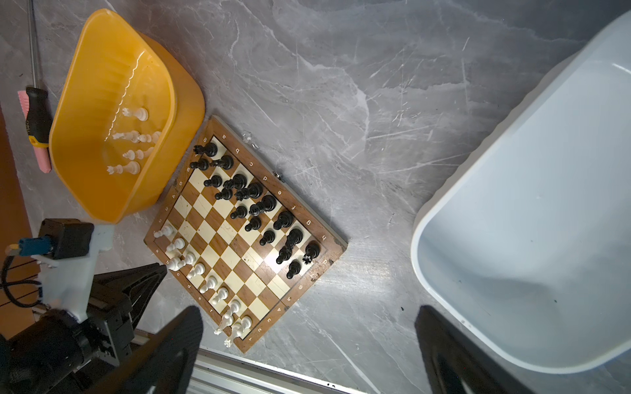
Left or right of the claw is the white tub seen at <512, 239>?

right

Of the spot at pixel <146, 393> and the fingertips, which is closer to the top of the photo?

the fingertips

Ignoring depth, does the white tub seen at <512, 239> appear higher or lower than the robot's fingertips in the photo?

higher

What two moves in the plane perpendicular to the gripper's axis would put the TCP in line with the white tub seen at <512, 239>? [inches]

8.3in right, 2.2in down

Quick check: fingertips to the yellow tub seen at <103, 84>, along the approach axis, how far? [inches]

11.4in

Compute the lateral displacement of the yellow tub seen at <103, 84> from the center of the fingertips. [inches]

11.5in left

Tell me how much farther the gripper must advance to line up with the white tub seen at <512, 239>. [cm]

11.7cm

